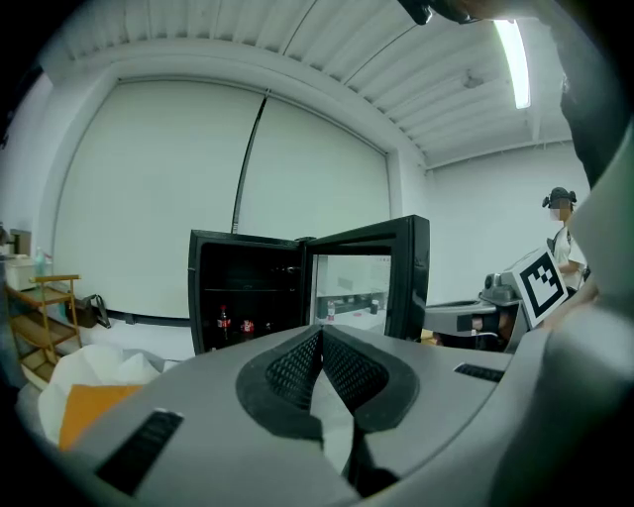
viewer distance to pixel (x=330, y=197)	137cm
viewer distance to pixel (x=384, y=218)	178cm
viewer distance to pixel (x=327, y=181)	136cm
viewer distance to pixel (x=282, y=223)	117cm
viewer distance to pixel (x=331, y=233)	138cm
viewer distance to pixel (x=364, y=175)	161cm
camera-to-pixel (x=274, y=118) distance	108cm
